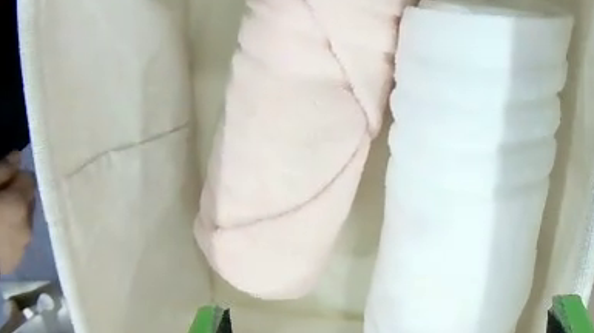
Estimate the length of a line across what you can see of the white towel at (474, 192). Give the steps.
Actual size ≈ 7.7 cm
Endpoints: (386, 181), (545, 201)
Size in pixels = √((545 − 386)² + (201 − 181)²) = 160 px
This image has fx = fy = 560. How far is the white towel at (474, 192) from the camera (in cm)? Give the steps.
Depth = focal length × actual size ÷ size in pixels = 560 × 7.7 ÷ 160 = 26.9 cm
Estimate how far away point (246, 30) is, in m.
0.244
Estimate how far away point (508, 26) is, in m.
0.217
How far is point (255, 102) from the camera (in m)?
0.249
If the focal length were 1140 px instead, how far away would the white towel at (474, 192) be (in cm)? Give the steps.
Depth = focal length × actual size ÷ size in pixels = 1140 × 7.7 ÷ 160 = 54.9 cm
